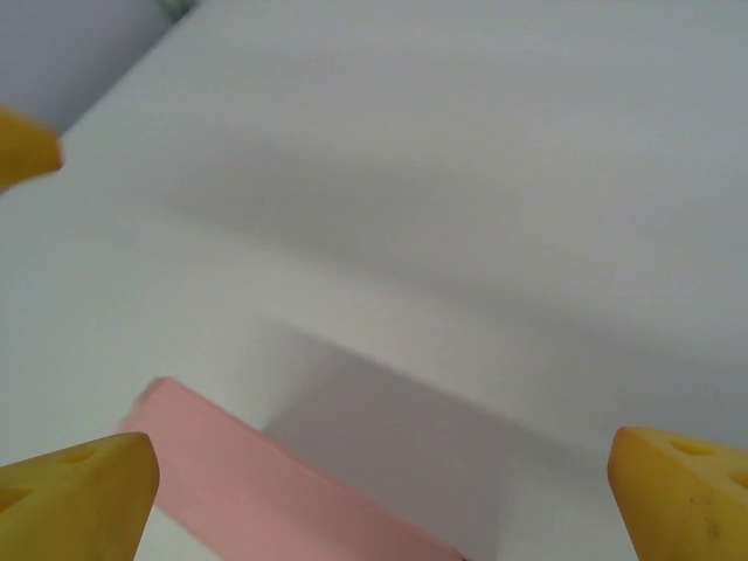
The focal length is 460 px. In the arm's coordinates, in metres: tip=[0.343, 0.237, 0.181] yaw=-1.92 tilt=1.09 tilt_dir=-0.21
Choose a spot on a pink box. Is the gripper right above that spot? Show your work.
Pink box: at (237, 519)
Spot straight below the gripper: (465, 537)
Error right in the image ≈ -0.079 m
Error up in the image ≈ 0.000 m
Image right, in the arm's axes = (cos(yaw), sin(yaw)) = (cos(-1.92), sin(-1.92)) = (-0.342, -0.940)
Image up, in the arm's axes = (-sin(yaw), cos(yaw)) = (0.940, -0.342)
Move = error right × image right + error up × image up = -0.079 × (-0.342, -0.940) + 0.000 × (0.940, -0.342) = (0.027, 0.074) m
Goal = tip + move = (0.343, 0.237) + (0.027, 0.074) = (0.370, 0.311) m
Length of the move = √(0.027² + 0.074²) = 0.079 m
Lined up (within 0.02 m)? 0.079 ≥ 0.02, so no
